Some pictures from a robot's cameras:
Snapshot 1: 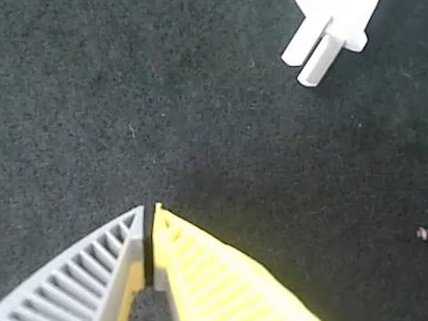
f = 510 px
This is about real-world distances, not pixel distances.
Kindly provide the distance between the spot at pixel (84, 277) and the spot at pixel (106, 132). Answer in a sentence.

It comes to 5.6 centimetres.

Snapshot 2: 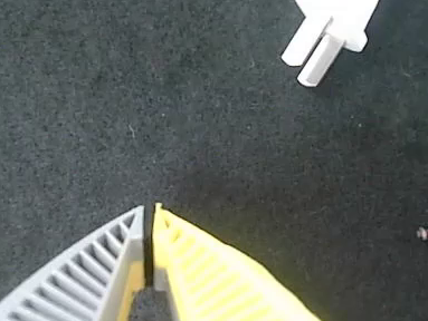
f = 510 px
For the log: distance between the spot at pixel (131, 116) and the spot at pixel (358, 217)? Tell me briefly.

6.9 centimetres or so.

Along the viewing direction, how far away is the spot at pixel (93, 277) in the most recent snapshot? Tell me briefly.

10.4 centimetres.

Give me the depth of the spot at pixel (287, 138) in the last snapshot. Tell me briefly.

14.3 centimetres or so.

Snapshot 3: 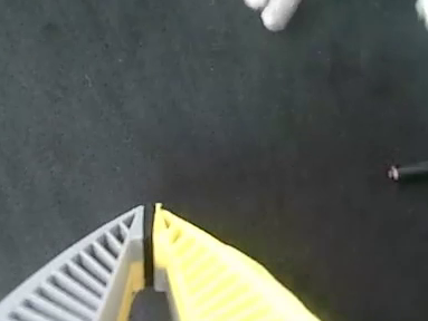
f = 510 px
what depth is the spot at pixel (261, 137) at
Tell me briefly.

Looks like 13.3 centimetres.

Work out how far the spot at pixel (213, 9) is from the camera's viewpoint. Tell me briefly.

Looks like 13.6 centimetres.

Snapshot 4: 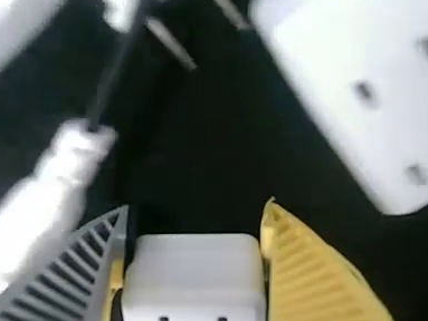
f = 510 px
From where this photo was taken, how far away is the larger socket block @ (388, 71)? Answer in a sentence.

The larger socket block @ (388, 71) sits about 8.5 centimetres away.

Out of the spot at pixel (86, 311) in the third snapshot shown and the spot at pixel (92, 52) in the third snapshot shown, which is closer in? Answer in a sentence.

It's the spot at pixel (86, 311) in the third snapshot shown.

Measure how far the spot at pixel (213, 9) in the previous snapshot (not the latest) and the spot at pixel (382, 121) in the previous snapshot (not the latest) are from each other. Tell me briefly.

5.3 centimetres or so.

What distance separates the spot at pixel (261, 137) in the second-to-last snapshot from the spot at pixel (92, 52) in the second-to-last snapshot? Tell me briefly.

Close to 5.1 centimetres.

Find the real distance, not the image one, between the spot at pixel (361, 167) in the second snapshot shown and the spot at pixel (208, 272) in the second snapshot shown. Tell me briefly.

~5.9 centimetres

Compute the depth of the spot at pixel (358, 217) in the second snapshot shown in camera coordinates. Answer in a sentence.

The depth is 14.0 centimetres.

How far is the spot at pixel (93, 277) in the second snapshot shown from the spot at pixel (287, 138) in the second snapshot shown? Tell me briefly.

Just about 6.7 centimetres.

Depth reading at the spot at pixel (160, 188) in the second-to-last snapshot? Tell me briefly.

Close to 13.4 centimetres.

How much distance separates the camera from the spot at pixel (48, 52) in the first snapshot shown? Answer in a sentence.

The depth is 15.1 centimetres.

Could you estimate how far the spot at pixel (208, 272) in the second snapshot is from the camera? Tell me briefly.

Estimated at 10.5 centimetres.

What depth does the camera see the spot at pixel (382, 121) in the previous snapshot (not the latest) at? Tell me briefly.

13.2 centimetres, roughly.

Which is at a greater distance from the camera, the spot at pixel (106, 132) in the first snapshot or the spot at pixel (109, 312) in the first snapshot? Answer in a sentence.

It would be the spot at pixel (106, 132) in the first snapshot.

